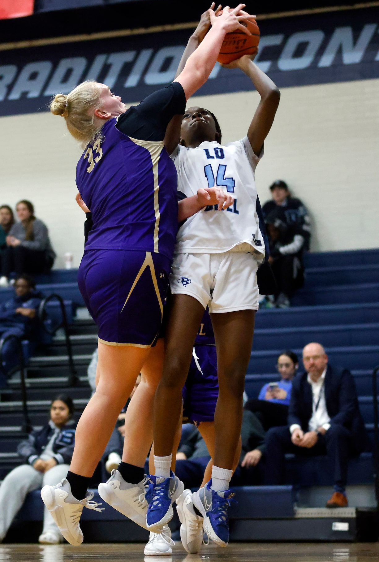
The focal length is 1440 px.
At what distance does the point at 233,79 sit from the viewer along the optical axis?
2033 centimetres

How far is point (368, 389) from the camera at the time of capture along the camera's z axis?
45.9ft

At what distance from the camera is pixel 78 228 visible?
843 inches

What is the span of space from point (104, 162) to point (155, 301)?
65cm

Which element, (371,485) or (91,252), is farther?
(371,485)

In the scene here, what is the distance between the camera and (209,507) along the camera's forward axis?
20.1 ft

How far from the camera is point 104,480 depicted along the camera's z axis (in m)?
11.8

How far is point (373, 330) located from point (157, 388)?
31.9 ft

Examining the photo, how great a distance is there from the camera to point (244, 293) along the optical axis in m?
6.16

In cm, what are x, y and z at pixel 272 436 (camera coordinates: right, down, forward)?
(67, 125, 1156)

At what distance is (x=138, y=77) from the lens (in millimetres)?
20921

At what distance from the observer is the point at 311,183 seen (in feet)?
65.3

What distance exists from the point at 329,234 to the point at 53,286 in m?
3.84

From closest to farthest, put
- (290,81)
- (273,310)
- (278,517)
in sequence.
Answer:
(278,517) < (273,310) < (290,81)

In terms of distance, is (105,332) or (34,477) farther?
(34,477)

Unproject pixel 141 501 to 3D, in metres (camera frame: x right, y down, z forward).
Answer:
(-0.21, 0.96, 6.25)

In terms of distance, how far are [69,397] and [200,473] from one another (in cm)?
214

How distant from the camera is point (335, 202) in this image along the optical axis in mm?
19720

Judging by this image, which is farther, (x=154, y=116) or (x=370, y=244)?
(x=370, y=244)

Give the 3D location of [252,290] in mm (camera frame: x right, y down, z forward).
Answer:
(272, 41, 6233)

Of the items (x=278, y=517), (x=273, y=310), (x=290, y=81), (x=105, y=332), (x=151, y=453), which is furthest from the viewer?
(x=290, y=81)

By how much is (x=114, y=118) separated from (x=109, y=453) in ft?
21.4

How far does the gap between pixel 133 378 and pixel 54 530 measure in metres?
5.63
